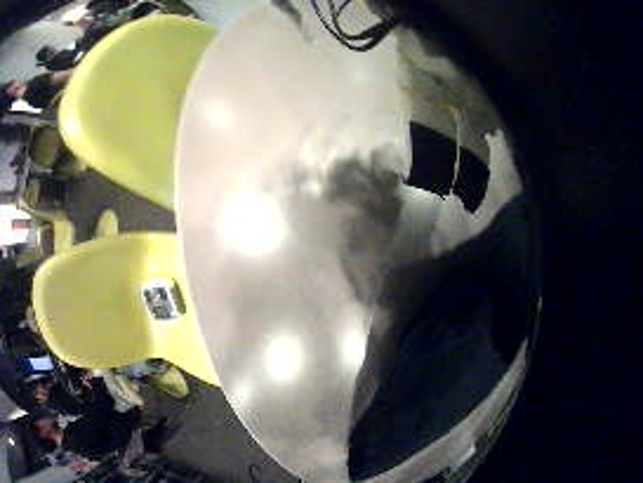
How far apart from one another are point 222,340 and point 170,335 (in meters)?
0.553

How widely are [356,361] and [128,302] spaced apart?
681 millimetres

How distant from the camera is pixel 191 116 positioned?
107 mm

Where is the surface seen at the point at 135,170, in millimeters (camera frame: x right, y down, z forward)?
(-235, -119, 145)

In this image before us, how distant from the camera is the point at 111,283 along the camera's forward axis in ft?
0.835

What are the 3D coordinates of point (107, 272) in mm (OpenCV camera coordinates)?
(-586, 65, 238)

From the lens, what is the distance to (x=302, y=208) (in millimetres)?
112

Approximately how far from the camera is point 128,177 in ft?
0.461

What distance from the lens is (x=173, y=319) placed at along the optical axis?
0.376 metres

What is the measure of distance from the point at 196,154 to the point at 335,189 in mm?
105

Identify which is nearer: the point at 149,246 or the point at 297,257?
the point at 297,257

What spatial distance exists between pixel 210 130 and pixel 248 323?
0.152 metres

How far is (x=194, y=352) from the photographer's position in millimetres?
391

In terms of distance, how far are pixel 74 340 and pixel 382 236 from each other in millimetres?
706

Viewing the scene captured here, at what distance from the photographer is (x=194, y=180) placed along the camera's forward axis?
0.107 m

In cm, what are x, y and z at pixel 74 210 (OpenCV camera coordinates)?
(-290.0, -64.2, 70.8)

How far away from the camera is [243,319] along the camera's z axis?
109mm

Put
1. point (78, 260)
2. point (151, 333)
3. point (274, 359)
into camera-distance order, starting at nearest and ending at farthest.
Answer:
point (274, 359)
point (78, 260)
point (151, 333)

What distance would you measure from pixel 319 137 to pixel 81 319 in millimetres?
676

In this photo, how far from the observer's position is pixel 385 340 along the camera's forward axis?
11.6 cm

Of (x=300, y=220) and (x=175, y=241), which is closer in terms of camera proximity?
(x=300, y=220)

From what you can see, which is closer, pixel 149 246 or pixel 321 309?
pixel 321 309

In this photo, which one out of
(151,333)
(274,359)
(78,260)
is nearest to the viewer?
(274,359)
